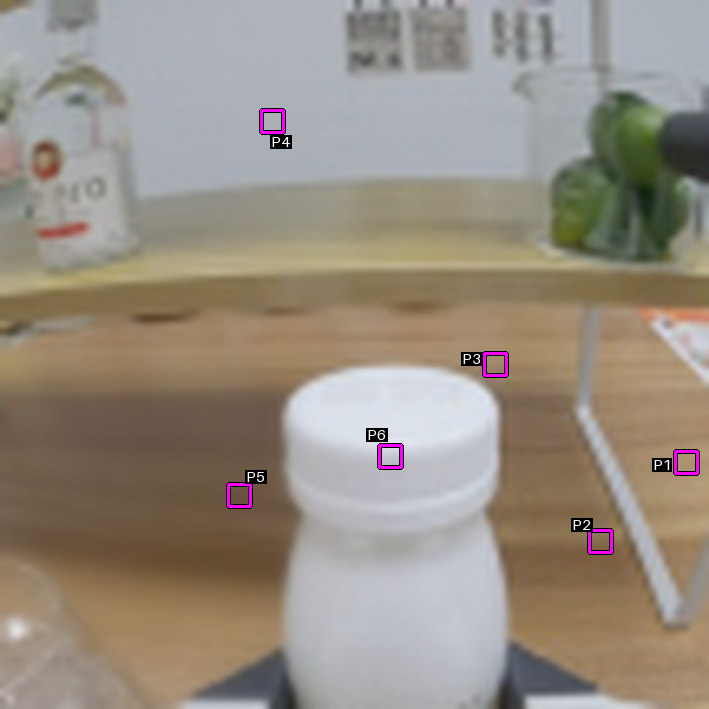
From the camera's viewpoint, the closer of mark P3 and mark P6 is mark P6.
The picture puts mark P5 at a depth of 32 centimetres.
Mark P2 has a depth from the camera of 26 centimetres.
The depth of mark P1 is 32 centimetres.
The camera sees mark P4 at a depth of 187 centimetres.
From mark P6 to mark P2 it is 23 centimetres.
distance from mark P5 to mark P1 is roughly 28 centimetres
